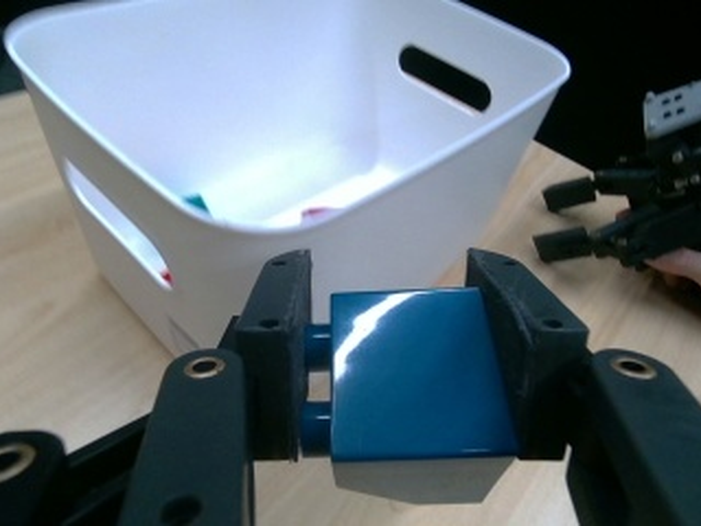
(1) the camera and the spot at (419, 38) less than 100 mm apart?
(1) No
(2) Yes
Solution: 1
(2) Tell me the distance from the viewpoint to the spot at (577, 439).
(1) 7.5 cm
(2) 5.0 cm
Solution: 1
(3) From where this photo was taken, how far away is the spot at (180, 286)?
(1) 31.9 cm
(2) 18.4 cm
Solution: 2
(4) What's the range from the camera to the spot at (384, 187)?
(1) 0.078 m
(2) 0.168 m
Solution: 2
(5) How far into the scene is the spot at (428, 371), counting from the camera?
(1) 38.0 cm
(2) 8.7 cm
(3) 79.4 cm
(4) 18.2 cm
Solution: 2
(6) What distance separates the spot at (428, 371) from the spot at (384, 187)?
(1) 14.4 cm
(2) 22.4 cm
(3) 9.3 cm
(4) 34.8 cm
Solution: 3
